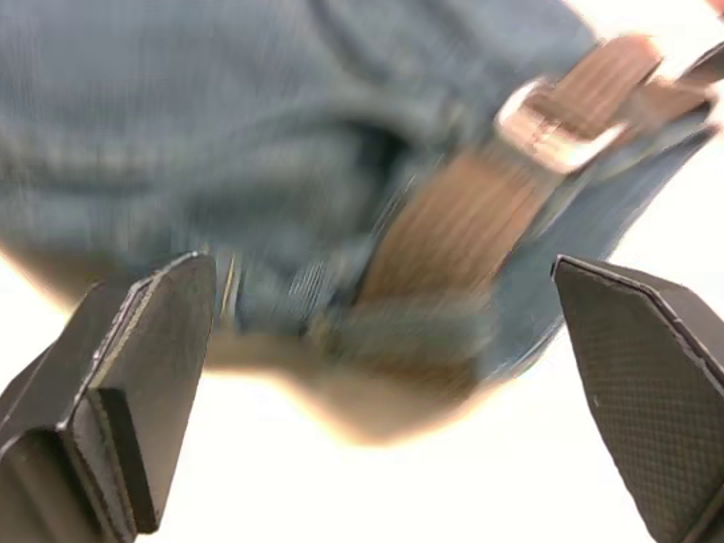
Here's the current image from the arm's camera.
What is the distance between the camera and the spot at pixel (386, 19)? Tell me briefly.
Its depth is about 18.5 cm.
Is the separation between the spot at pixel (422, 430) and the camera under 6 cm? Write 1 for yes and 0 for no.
0
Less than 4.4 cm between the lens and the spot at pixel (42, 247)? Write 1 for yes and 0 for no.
0
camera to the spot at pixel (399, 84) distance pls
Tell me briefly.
Looks like 16.3 cm.
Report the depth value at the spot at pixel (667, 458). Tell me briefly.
It's 6.9 cm away.
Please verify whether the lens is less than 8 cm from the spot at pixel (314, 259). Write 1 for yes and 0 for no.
0
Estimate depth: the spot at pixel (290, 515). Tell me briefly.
Its depth is about 10.8 cm.
